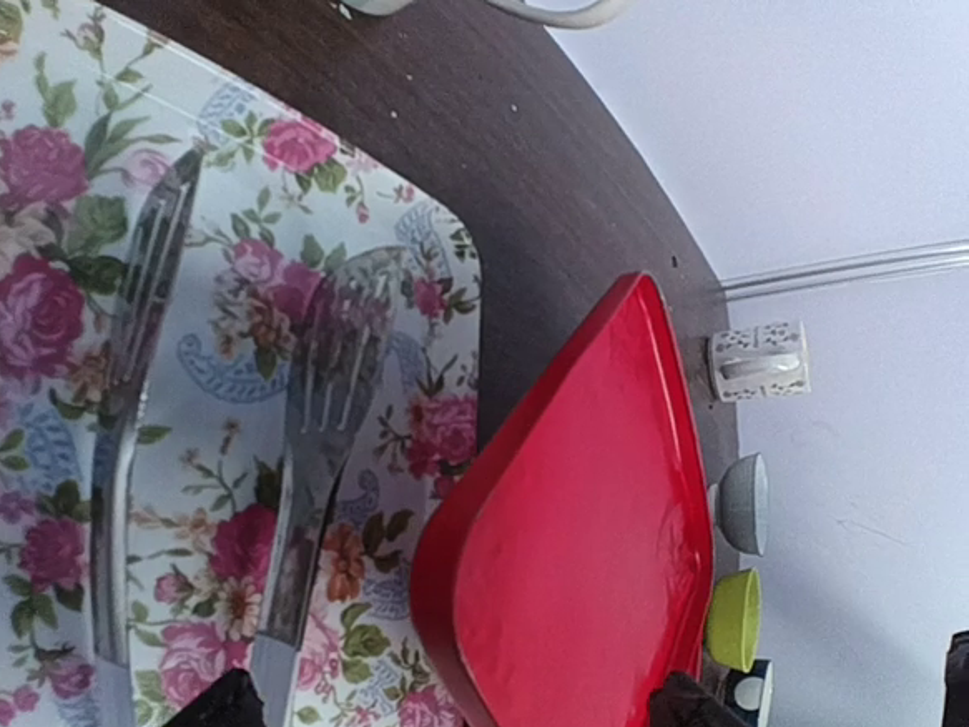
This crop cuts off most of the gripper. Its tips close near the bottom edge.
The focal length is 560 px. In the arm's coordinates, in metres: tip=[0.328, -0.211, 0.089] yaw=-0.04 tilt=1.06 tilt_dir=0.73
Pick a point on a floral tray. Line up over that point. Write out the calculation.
Floral tray: at (50, 108)
Where the gripper would land: (283, 653)
Offset right in the image ≈ -0.079 m
Offset up in the image ≈ 0.131 m
Image right, in the arm's axes = (cos(yaw), sin(yaw)) = (cos(-0.04), sin(-0.04)) = (0.999, -0.040)
Image up, in the arm's axes = (-sin(yaw), cos(yaw)) = (0.040, 0.999)
Move = offset right × image right + offset up × image up = -0.079 × (0.999, -0.040) + 0.131 × (0.040, 0.999) = (-0.074, 0.134) m
Goal = tip + move = (0.328, -0.211) + (-0.074, 0.134) = (0.254, -0.077) m
Distance to move = √((-0.074)² + 0.134²) = 0.153 m
Already lined up (within 0.02 m)? 0.153 ≥ 0.02, so no
